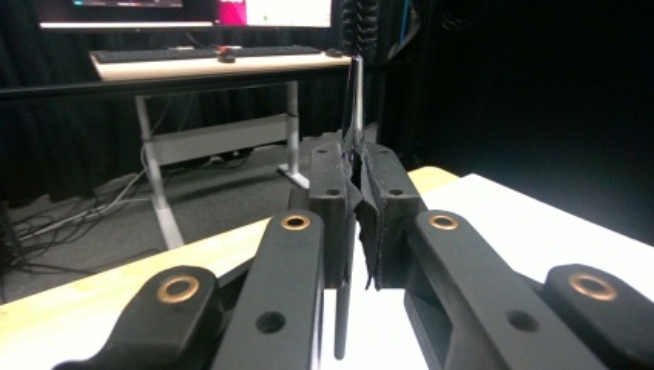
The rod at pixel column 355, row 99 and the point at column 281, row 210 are 1.7m apart.
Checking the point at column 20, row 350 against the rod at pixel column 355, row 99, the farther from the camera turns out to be the point at column 20, row 350.
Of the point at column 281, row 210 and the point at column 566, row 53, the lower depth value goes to the point at column 566, row 53.
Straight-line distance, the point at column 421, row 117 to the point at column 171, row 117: 1.3m.
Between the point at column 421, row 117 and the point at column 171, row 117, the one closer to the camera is the point at column 421, row 117.
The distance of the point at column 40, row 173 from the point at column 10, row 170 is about 0.1m.
